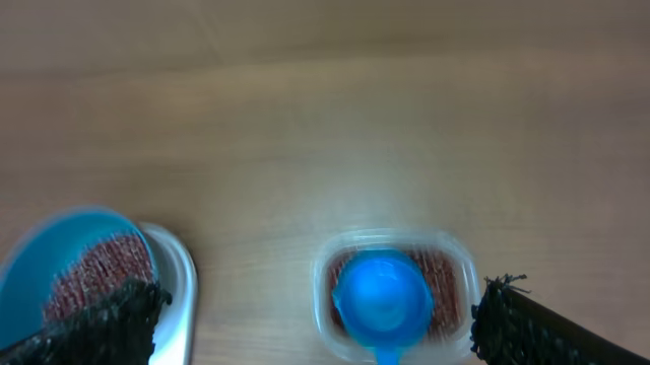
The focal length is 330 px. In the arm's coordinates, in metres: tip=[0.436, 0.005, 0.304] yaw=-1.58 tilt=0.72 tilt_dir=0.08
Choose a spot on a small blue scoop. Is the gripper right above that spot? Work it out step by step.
Small blue scoop: at (382, 295)
Where the gripper would land: (341, 284)
Gap right in the picture ≈ 0.042 m
Gap up in the picture ≈ -0.011 m
Picture right, in the arm's axes = (cos(yaw), sin(yaw)) = (cos(-1.58), sin(-1.58)) = (-0.009, -1.000)
Picture up, in the arm's axes = (-sin(yaw), cos(yaw)) = (1.000, -0.009)
Move = gap right · picture right + gap up · picture up = 0.042 · (-0.009, -1.000) + (-0.011) · (1.000, -0.009) = (-0.011, -0.042) m
Target = tip + move = (0.436, 0.005) + (-0.011, -0.042) = (0.425, -0.037) m
Distance to move = √((-0.011)² + (-0.042)²) = 0.043 m
Lined up (within 0.02 m)? 0.043 ≥ 0.02, so no
